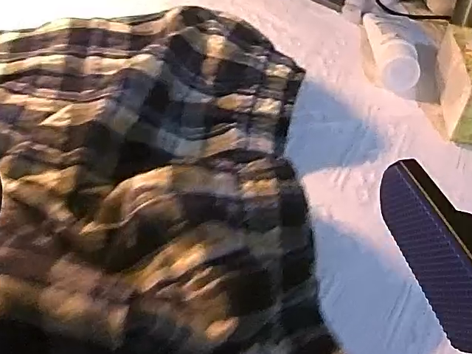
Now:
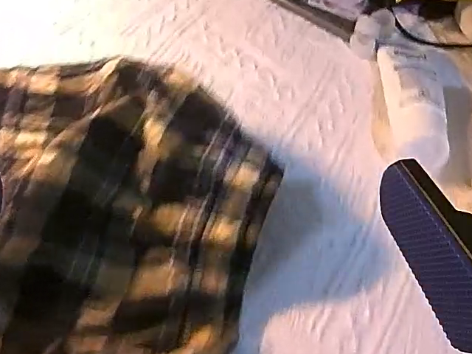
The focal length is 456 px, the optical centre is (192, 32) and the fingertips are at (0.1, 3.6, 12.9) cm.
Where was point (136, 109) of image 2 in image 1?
[199, 33]
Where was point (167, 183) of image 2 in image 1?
[227, 77]
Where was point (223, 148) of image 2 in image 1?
[264, 54]
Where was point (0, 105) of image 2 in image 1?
[85, 41]
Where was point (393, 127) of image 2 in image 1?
[377, 60]
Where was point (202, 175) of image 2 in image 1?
[252, 69]
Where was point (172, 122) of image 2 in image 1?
[229, 37]
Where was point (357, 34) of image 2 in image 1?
[347, 5]
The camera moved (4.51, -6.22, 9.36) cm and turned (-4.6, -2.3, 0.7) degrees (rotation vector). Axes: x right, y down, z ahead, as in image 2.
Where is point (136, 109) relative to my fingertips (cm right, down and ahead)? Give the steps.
In image 1: (199, 33)
Lens distortion: small
Corrected for the turn = (199, 33) rotated by (4.6, 2.3, -0.7) degrees = (217, -4)
Parallax in y = -4 − 109 = -113 px
Pixels from centre = -4 − 32 = -36 px
Depth = (focal length × move down − pixels from centre × move ahead) ÷ parallax = (456 × (-6.22) − (-36) × 9.36) ÷ (-113) = (-2836.32 − (-336.96)) ÷ (-113) = -2499.36 ÷ (-113) = 22.1 cm
Right of the camera = (x − centre x) × depth ÷ focal length = (136 − 192) × 22.1 ÷ 456 = -2.7 cm
Down from the camera = (y − centre y) × depth ÷ focal length = (109 − 32) × 22.1 ÷ 456 = 3.7 cm
Offset = (right, down, depth) − fingertips = (-2.7, 3.7, 22.1) − (0.1, 3.6, 12.9) = (-2.8, 0.1, 9.2) cm
Is that point where the fingertips would close? no
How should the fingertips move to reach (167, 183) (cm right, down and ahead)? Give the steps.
In image 1: (227, 77)
Lens distortion: small
Corrected for the turn = (227, 77) rotated by (4.6, 2.3, -0.7) degrees = (246, 40)
Parallax in y = 40 − 183 = -143 px
Pixels from centre = 40 − 32 = 8 px
Depth = (focal length × move down − pixels from centre × move ahead) ÷ parallax = (456 × (-6.22) − 8 × 9.36) ÷ (-143) = (-2836.32 − 74.88) ÷ (-143) = -2911.2 ÷ (-143) = 20.4 cm
Right of the camera ≈ -1.2 cm
Down from the camera ≈ 7.0 cm
Offset = (right, down, depth) − fingertips = (-1.2, 7.0, 20.4) − (0.1, 3.6, 12.9) = (-1.3, 3.4, 7.5) cm
Is that point where the fingertips would close? no
